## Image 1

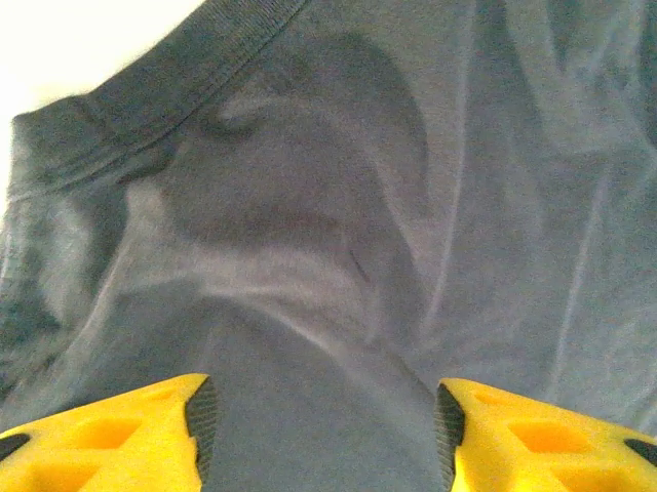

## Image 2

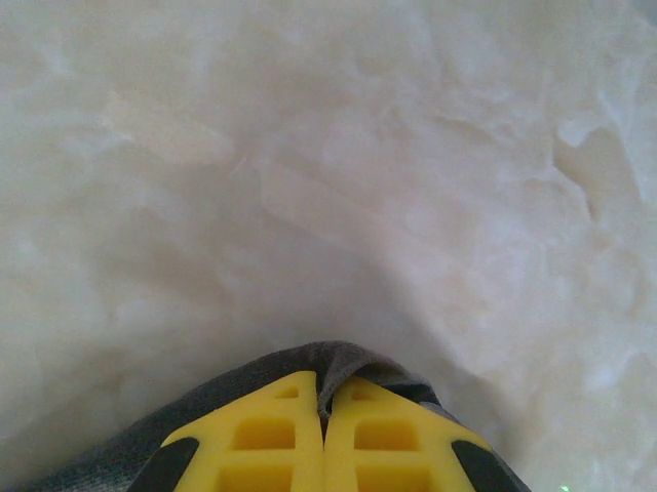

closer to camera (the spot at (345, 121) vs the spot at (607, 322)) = the spot at (345, 121)
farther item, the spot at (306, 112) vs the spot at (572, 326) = the spot at (572, 326)
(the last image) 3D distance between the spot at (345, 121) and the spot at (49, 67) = 3 inches
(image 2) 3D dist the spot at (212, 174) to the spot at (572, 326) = 5 inches
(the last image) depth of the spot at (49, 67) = 4 inches
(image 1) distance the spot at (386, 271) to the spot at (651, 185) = 10 inches
